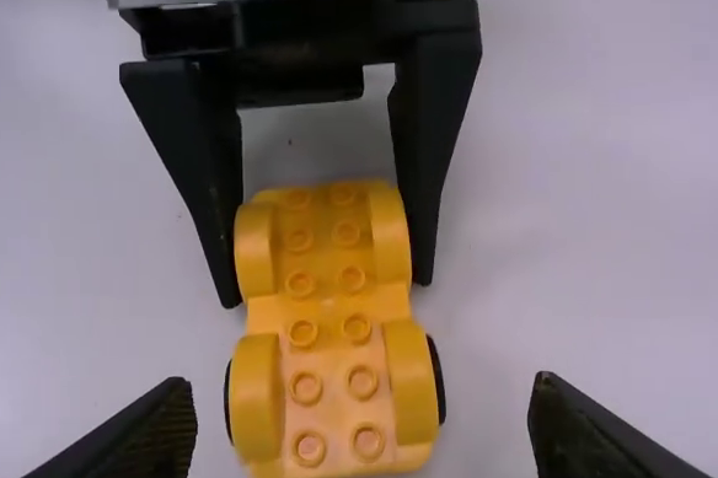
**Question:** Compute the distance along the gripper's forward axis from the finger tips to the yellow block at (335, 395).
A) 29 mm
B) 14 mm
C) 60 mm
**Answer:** A) 29 mm

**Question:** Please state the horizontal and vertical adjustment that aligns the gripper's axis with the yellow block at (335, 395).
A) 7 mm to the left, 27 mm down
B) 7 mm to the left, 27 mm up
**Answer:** A) 7 mm to the left, 27 mm down

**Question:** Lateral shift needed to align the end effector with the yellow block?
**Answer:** 7 mm to the left.

